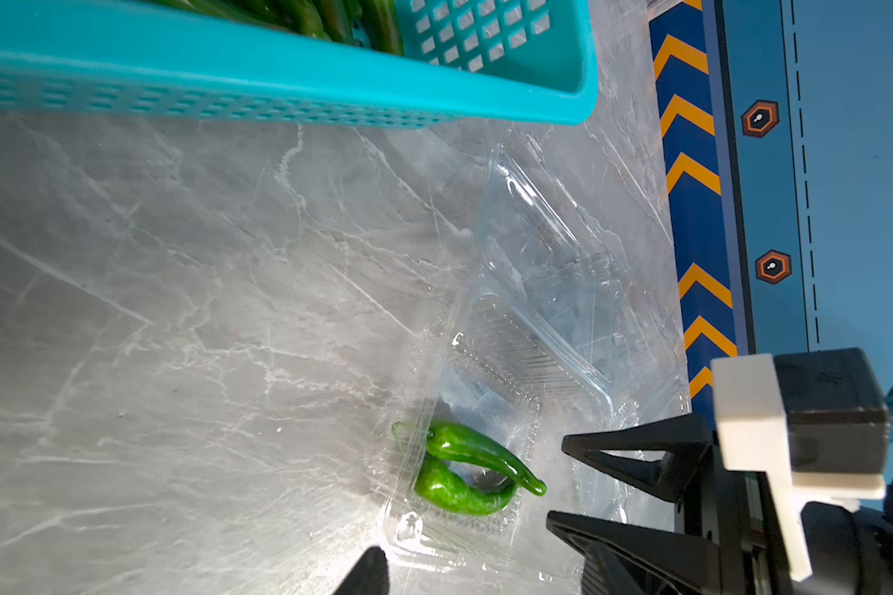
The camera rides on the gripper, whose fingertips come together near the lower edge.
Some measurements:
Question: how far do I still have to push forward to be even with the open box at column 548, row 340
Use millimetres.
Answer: That'd be 243 millimetres.

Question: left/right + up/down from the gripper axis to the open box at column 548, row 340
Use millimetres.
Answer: To center the open box at column 548, row 340 on the tool axis, the gripper moves 51 millimetres right and 63 millimetres down.

